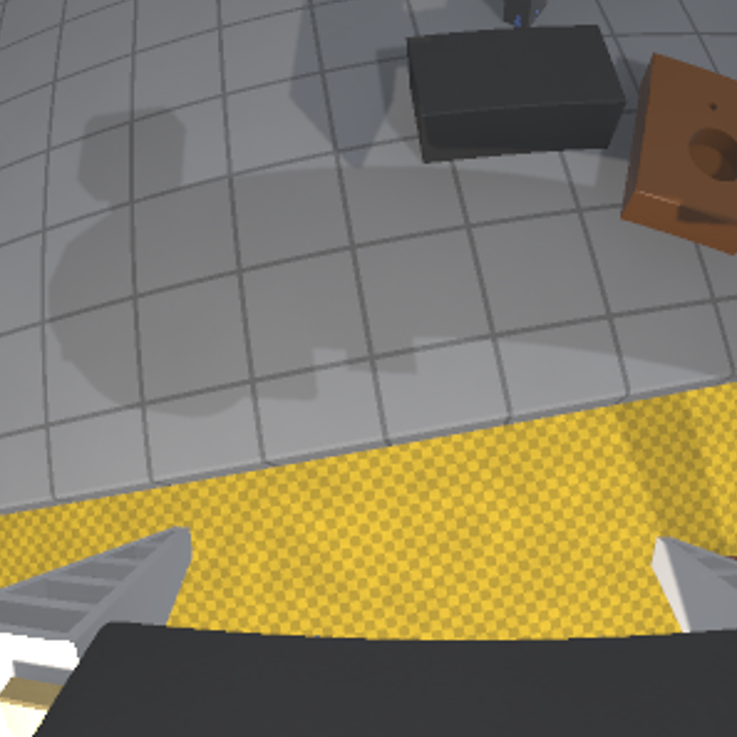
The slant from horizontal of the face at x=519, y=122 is 90°.
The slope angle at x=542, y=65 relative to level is 0°.
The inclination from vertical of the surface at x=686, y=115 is 90°.
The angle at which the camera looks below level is 75°.
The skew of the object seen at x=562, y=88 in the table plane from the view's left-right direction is 6°.
